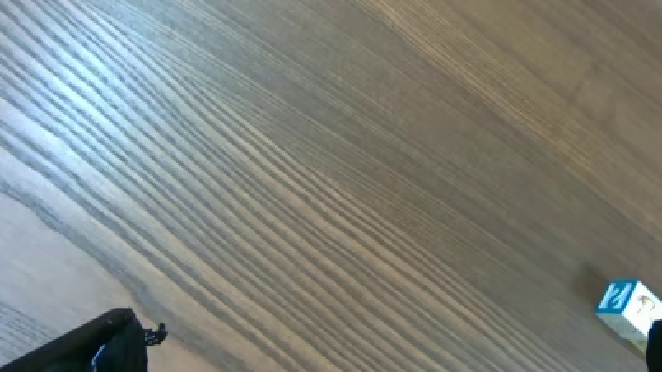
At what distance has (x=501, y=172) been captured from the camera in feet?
1.242

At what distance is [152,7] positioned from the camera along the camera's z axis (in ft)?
1.137

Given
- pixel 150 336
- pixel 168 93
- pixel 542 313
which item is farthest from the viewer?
pixel 542 313

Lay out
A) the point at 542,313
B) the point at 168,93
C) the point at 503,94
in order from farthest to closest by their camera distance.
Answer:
the point at 503,94 > the point at 542,313 > the point at 168,93

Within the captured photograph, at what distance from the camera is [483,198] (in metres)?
0.372

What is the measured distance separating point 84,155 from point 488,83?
10.72 inches

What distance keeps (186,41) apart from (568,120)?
28.6cm

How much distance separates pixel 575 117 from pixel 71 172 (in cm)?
35.1

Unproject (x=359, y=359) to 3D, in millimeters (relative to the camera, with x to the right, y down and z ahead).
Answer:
(19, 105, 334)

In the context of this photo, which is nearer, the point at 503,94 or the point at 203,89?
the point at 203,89

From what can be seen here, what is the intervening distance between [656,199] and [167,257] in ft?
1.205

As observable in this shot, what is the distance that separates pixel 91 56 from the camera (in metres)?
0.334

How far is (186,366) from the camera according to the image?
314 mm

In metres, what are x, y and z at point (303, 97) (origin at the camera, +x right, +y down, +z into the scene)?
(-0.017, -0.059, 0.357)

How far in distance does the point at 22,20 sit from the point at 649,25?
482mm

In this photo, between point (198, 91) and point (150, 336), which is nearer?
point (150, 336)

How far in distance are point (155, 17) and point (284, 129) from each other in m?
0.106

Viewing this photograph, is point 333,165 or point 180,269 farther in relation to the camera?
point 333,165

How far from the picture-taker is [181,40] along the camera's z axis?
34.7cm

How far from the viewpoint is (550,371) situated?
0.358 metres

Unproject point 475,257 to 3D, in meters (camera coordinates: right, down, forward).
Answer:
(0.099, 0.049, 0.362)

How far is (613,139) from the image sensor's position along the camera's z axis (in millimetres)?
407

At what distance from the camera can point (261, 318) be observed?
327 millimetres
